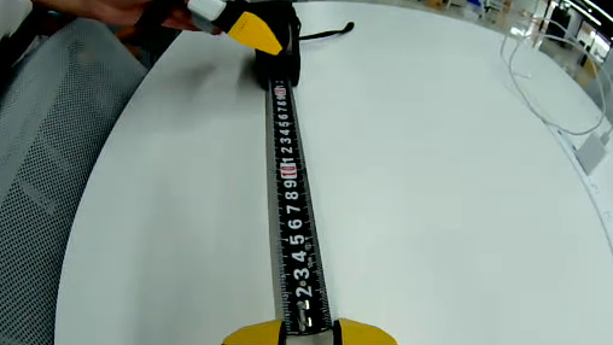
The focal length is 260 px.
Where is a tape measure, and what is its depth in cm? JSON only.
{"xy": [296, 247], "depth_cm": 13.1}
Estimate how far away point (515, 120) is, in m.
0.239
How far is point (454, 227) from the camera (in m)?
0.163
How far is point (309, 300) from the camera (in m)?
0.115
